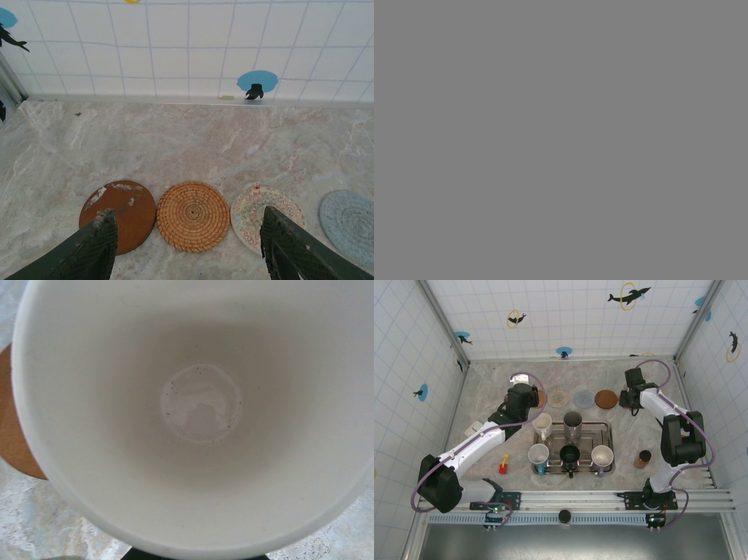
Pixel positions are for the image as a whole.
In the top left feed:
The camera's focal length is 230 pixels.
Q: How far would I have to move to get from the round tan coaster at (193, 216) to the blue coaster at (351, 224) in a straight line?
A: I'd say 22.4cm.
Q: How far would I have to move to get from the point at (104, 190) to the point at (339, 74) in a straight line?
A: I'd say 52.7cm.
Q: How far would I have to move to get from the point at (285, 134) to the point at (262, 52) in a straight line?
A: I'd say 17.4cm.
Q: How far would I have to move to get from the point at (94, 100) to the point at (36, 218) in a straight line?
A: I'd say 29.7cm.
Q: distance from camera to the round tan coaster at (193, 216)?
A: About 33.2cm.
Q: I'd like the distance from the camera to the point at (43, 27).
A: 44.3cm or so.
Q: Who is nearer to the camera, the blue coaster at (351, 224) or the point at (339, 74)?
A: Pretty sure it's the blue coaster at (351, 224).
